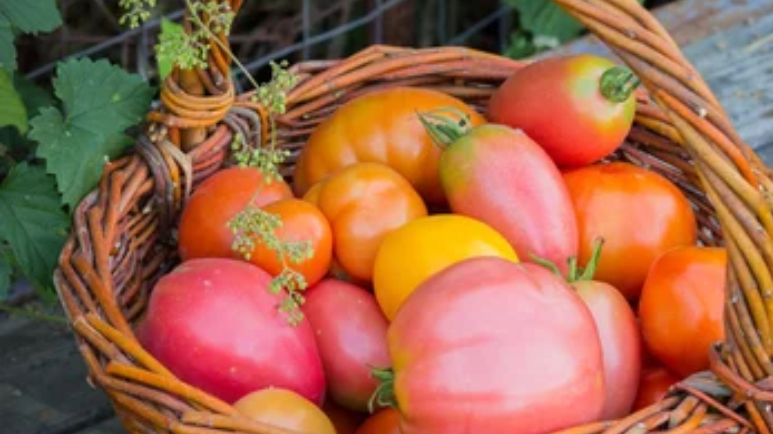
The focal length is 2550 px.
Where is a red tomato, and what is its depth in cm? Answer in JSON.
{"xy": [493, 357], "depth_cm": 103.0}
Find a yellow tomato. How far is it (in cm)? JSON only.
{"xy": [431, 254], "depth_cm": 110.5}
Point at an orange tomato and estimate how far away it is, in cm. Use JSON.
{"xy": [382, 139], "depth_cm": 120.6}
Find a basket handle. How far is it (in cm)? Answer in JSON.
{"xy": [578, 1], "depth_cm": 104.4}
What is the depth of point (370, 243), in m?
1.161
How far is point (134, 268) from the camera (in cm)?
117.9
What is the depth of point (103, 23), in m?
1.577
